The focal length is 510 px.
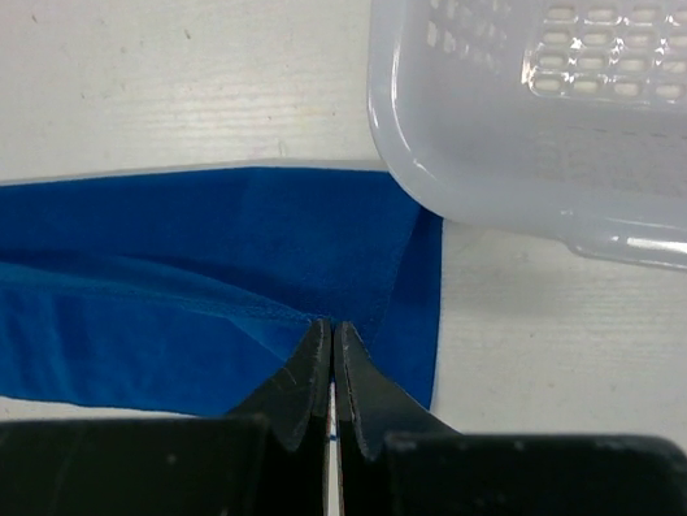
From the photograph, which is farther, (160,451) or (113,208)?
(113,208)

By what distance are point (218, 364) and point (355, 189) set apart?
14.1cm

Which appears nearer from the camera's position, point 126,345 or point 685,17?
point 685,17

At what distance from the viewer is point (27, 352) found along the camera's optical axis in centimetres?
35.9

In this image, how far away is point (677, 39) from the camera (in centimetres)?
20.8

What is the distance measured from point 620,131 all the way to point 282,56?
0.535ft

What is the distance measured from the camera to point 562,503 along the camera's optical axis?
0.100ft

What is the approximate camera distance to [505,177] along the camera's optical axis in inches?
5.77

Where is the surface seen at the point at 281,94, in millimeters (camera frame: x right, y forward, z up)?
(-32, 266, 84)

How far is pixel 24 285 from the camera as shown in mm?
347

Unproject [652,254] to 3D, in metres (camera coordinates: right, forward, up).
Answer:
(0.081, 0.133, 0.001)

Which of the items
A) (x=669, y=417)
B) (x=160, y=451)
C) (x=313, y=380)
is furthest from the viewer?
(x=669, y=417)

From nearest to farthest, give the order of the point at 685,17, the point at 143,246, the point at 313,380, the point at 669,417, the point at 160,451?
the point at 160,451 < the point at 313,380 < the point at 685,17 < the point at 669,417 < the point at 143,246

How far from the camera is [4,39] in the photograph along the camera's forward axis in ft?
1.03

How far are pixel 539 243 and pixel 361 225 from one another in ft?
0.29

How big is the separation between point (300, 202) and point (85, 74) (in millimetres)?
154

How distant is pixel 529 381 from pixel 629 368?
0.05m

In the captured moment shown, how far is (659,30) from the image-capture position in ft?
0.69

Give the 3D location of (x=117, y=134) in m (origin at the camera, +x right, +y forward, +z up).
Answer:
(-0.134, 0.302, 0.073)

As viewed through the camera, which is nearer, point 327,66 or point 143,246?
point 327,66

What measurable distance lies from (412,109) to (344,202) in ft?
0.40

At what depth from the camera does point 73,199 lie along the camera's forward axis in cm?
32.1

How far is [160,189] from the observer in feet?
0.98
